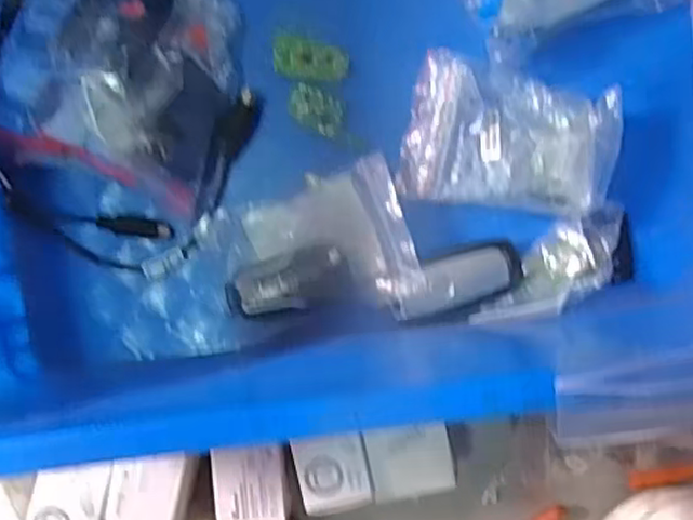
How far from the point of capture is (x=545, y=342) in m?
0.400

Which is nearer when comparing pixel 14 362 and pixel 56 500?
pixel 56 500

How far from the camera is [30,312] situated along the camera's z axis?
1.405 feet

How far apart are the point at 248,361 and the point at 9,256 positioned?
0.143 meters

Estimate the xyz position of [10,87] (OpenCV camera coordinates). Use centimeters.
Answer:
(-17.1, -8.6, 39.3)

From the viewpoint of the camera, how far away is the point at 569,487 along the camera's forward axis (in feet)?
1.406

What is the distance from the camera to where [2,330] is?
402 mm

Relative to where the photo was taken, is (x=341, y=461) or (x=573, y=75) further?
(x=573, y=75)

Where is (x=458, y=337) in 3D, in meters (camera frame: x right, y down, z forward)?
(0.063, 0.044, 0.411)

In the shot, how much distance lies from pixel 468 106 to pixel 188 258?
0.174 meters

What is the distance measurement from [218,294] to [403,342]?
0.349 ft

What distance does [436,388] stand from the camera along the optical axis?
0.404 m

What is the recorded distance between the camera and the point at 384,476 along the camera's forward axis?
37.6cm

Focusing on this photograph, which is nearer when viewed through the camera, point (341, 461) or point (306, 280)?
point (341, 461)

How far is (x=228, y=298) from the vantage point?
0.419 metres

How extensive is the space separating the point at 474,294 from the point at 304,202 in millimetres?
107

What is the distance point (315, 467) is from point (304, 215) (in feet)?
0.457

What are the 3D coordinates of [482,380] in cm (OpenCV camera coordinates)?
(7.5, 6.6, 40.4)

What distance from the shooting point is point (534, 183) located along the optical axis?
1.326 feet

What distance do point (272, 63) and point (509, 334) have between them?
0.196m

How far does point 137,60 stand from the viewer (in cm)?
38.8
